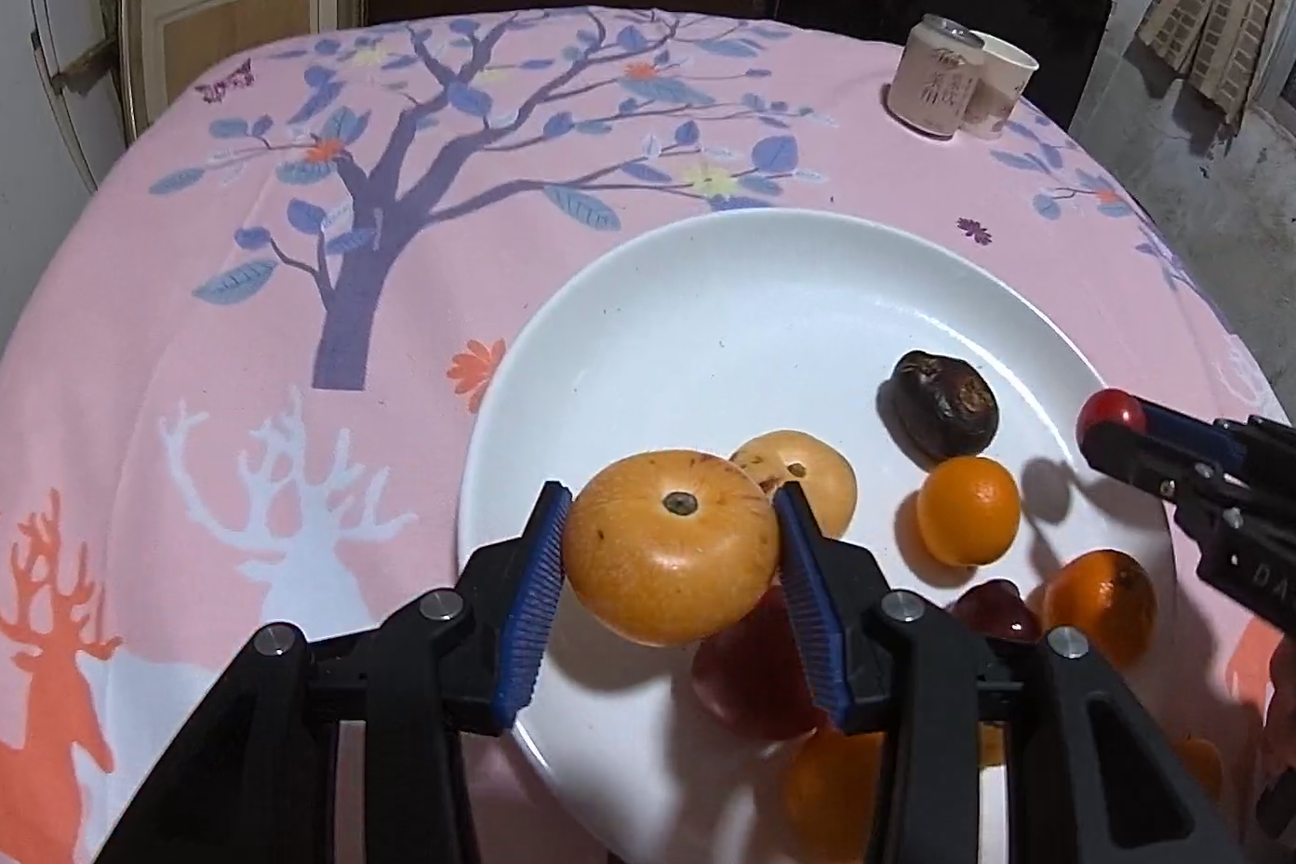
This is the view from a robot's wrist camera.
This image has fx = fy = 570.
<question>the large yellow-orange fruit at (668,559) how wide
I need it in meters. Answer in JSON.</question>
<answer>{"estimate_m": 0.041}</answer>
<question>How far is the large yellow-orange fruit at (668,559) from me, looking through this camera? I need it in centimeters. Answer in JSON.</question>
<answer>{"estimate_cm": 9.6}</answer>
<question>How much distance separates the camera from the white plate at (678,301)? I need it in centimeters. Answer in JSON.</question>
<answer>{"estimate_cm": 21.3}</answer>
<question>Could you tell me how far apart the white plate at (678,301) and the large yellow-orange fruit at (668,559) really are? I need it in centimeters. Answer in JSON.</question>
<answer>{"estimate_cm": 13.0}</answer>
